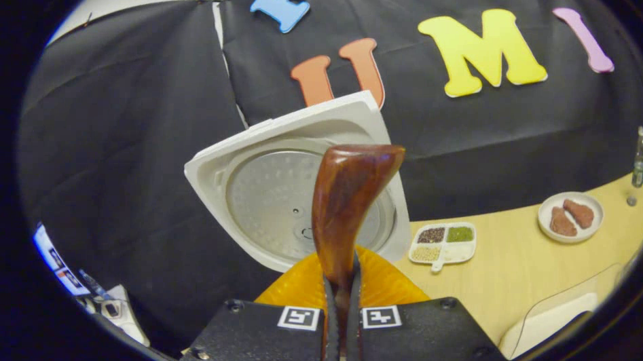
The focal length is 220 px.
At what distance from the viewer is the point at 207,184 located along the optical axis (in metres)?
0.218

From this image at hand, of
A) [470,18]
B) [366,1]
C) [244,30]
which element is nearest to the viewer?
[470,18]

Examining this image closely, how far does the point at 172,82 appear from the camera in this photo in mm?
740

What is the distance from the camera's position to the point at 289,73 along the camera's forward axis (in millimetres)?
653

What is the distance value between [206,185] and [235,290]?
31.70 inches

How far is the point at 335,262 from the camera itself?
0.325 ft

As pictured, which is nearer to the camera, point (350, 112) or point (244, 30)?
point (350, 112)

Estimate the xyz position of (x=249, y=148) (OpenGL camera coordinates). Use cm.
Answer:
(-6.5, 3.2, -18.7)

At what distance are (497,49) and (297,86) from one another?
670 millimetres

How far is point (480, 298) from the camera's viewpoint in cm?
26.7

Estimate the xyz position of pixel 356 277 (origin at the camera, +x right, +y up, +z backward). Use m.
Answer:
(0.017, -0.058, -0.103)

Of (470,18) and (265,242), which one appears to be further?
(470,18)

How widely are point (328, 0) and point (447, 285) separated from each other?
99.7cm

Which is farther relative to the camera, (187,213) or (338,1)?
(187,213)

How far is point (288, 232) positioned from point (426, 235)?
1.389 ft

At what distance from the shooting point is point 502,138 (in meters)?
0.457

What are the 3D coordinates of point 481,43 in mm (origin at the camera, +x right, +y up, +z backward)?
(463, 447, -379)

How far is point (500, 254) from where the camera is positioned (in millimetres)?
334

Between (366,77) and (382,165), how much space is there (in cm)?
61.3

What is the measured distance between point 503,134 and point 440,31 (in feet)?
1.320

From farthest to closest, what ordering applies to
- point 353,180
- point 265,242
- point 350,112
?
1. point 265,242
2. point 350,112
3. point 353,180

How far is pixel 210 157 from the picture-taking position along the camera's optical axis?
7.62 inches

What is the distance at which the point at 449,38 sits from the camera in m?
0.425
